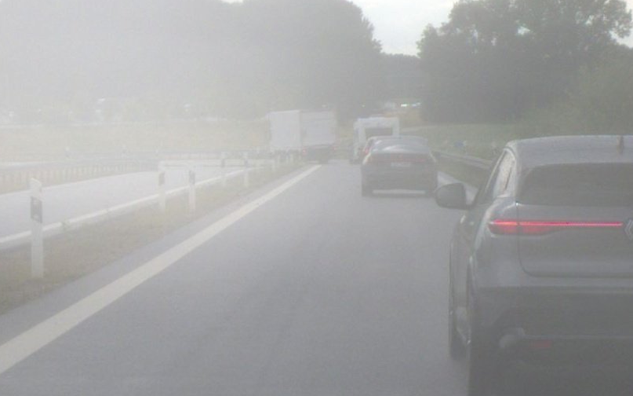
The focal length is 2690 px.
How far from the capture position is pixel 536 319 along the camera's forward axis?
14098mm

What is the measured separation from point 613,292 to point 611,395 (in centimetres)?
53

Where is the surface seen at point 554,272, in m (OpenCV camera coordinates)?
(1.25, 0.39, 14.13)

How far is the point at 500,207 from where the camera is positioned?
14203mm

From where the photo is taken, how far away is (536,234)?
14209mm

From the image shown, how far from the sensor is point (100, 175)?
2915 cm

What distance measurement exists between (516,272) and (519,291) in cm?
11

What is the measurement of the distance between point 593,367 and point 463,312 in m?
0.73

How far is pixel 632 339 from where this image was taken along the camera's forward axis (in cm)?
1404

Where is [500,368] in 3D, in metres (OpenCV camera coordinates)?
(0.96, 0.89, 14.13)

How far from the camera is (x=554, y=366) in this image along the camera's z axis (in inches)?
552

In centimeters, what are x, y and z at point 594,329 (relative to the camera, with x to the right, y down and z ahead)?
(146, 68, 1410)

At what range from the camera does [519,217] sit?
1396 cm

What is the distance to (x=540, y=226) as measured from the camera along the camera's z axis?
14.2m

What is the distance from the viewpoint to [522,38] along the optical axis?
14.2 m
